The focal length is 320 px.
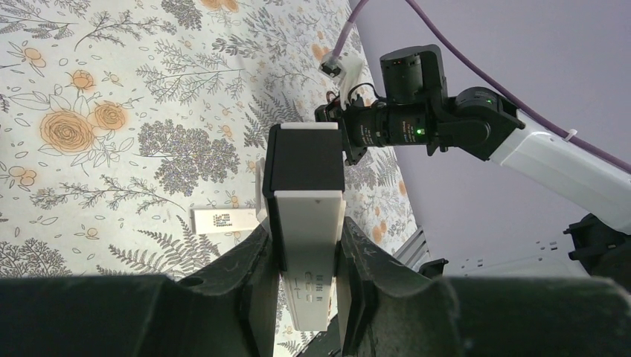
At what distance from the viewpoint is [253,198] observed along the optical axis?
0.440 meters

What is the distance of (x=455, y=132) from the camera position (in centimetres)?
36.6

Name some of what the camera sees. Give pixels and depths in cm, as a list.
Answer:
- white cover strip (223, 220): 38.8 cm
- remote control (306, 196): 8.8 cm

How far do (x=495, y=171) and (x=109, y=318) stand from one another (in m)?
0.865

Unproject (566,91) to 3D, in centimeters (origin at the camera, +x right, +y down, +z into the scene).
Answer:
(52.3, -19.0, 66.3)

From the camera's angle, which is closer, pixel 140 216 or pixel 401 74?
pixel 140 216

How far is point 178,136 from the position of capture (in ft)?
1.216

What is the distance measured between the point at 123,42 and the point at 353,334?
1.285 feet

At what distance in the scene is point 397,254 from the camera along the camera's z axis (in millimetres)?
749

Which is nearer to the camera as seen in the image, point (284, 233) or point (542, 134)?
point (284, 233)

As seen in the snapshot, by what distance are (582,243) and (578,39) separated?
46.3 cm

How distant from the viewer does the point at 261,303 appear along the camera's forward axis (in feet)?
0.262

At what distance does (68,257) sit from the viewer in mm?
265

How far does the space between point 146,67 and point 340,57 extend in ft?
0.761

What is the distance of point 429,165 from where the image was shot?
0.850m

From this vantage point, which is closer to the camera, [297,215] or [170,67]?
[297,215]

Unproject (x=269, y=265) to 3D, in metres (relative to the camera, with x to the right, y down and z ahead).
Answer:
(-0.014, 0.025, 0.095)

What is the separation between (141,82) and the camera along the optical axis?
0.349 m
